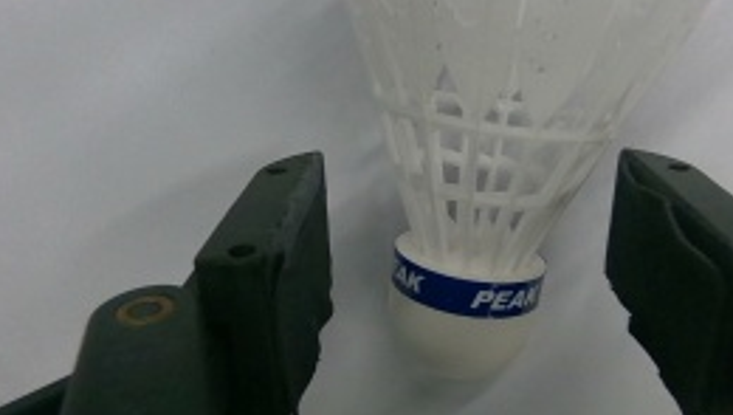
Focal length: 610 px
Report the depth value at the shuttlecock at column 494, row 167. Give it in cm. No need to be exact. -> 8 cm
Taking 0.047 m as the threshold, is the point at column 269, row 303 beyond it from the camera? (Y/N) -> Y
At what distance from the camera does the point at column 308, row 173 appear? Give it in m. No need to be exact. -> 0.10 m
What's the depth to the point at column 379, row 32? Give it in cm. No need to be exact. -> 7 cm
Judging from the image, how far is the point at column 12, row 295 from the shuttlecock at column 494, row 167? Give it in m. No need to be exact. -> 0.10 m
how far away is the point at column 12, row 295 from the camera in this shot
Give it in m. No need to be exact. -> 0.12 m
